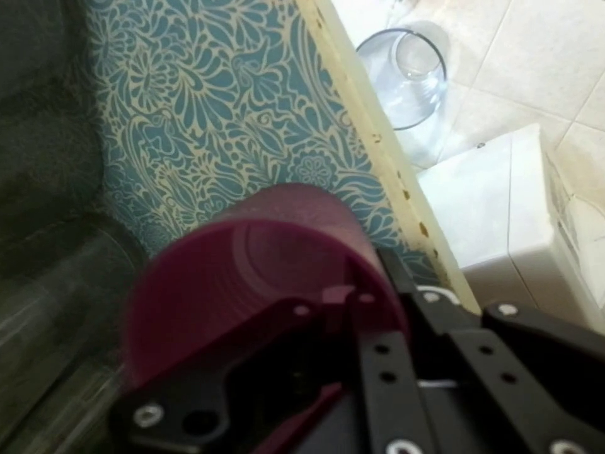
Operator: In this picture, how far from the camera is point <178, 113>?
Robot: 226mm.
Operator: Let me know the depth of the blue patterned liner @ <207, 94>.
Robot: 215mm.
Operator: How far away from the viewer does point <217, 362> sit?
Robot: 99mm.
Operator: From this vantage point, how far off is the bottom shelf @ <382, 142>?
Robot: 199mm.
Operator: How far away from the viewer does point <72, 247> sit?
Robot: 261mm.
Operator: how far away is point <230, 34> from the camera in this shot
Robot: 197mm.
Operator: Looking at this photo, is point <522, 326> or point <36, 197> farther from where the picture was taken?
Robot: Point <36, 197>.
Operator: Find the depth of point <89, 320>.
Robot: 256mm.
